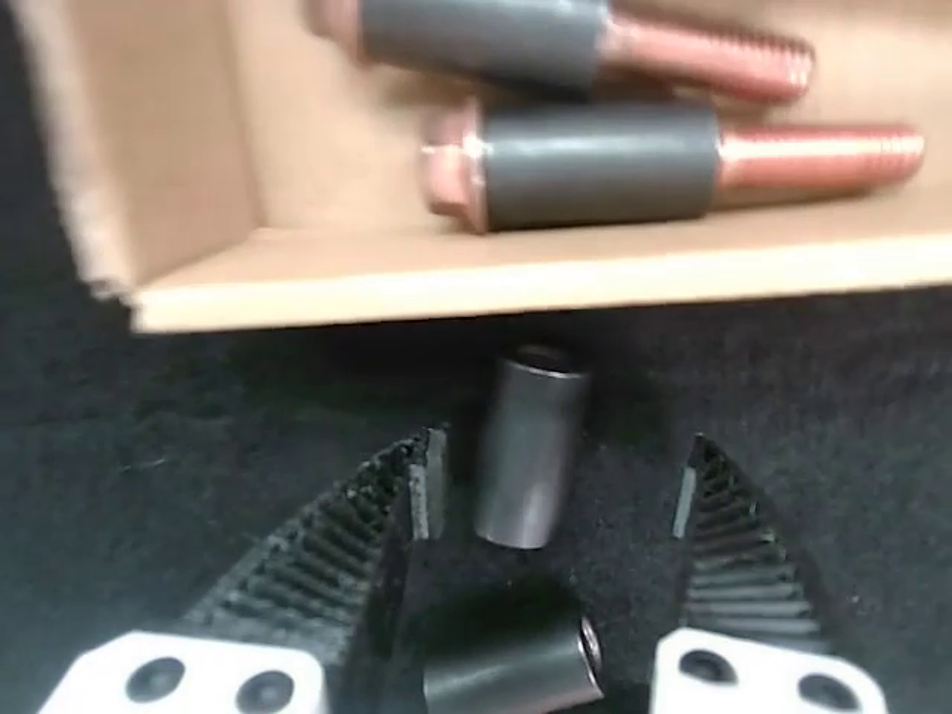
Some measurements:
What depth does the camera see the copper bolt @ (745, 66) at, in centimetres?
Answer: 11.0 centimetres
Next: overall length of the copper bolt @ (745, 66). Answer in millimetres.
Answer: 35 millimetres
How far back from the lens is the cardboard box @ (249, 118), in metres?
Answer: 0.134 metres
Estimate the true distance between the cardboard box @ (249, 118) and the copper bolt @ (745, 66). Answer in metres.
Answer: 0.092 metres
